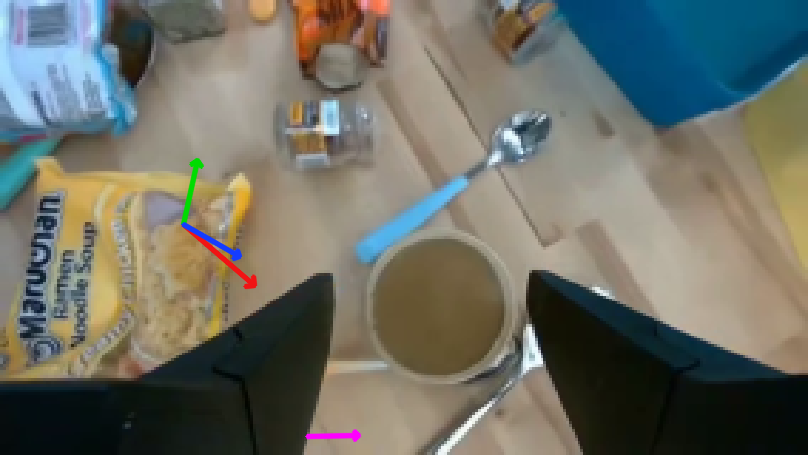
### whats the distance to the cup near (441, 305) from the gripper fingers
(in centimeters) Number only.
5.0

